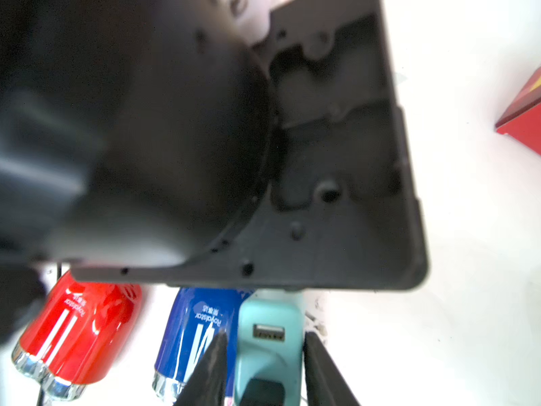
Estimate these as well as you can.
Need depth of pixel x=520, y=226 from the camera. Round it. ~16 centimetres
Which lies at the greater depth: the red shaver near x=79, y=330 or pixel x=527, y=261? pixel x=527, y=261
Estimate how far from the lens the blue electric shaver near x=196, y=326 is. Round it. ~12 centimetres
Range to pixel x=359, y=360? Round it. ~15 centimetres
